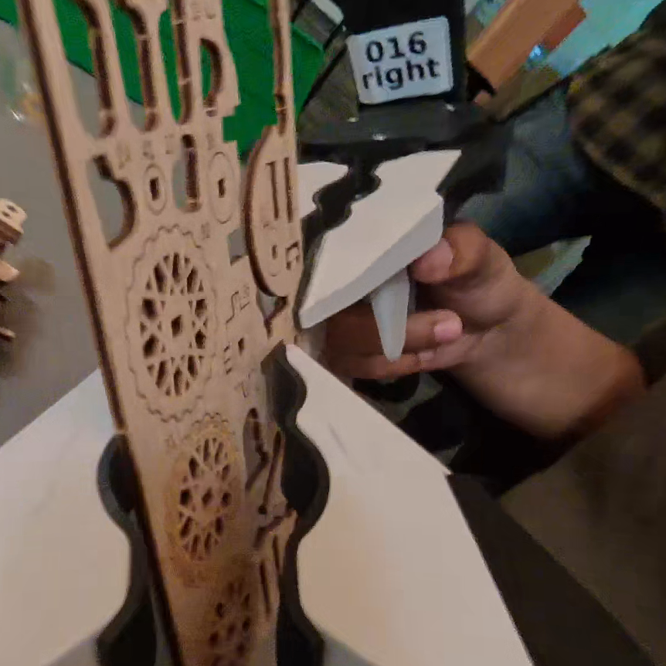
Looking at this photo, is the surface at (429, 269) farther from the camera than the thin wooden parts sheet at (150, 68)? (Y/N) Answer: Y.
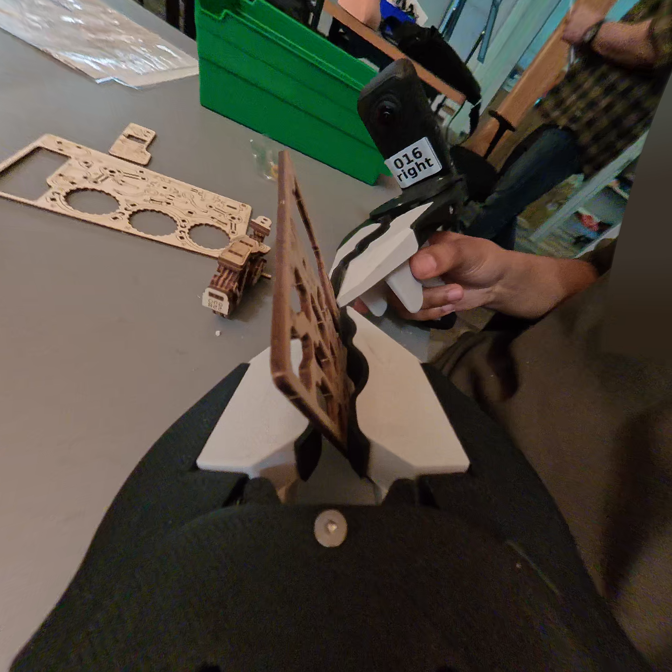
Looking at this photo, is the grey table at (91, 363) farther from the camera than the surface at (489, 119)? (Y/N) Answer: N.
